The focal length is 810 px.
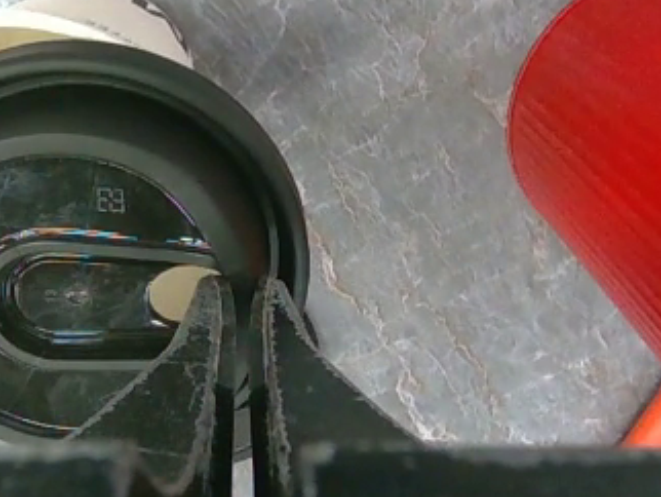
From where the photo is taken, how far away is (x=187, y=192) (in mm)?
136

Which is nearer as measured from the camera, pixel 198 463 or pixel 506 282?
pixel 198 463

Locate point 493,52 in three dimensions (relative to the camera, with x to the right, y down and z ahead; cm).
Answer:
(5.5, -6.6, 27.2)

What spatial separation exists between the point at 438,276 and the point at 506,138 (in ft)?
0.194

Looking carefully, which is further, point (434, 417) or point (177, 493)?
point (434, 417)

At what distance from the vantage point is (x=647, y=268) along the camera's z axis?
0.643 ft

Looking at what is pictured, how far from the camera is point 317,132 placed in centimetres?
27.9

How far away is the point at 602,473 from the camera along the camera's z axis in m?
0.036

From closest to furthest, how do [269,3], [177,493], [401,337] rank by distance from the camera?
1. [177,493]
2. [269,3]
3. [401,337]

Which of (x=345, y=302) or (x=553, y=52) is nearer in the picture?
(x=553, y=52)

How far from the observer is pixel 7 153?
13.1 centimetres

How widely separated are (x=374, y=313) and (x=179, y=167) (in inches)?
7.52

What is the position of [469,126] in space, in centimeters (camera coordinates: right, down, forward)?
(4.8, -4.3, 28.4)

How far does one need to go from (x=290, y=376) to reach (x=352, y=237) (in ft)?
0.668

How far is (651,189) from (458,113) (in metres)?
0.098

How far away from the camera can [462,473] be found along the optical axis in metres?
0.035

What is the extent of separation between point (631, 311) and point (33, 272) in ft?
0.497

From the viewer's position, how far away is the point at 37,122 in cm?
13.2

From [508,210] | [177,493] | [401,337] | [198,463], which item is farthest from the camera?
[401,337]

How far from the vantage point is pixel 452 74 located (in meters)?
0.274

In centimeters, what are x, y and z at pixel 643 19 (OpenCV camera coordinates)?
(8.9, -6.6, 23.3)

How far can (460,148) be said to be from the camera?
0.288 meters

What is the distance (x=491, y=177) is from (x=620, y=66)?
0.251ft
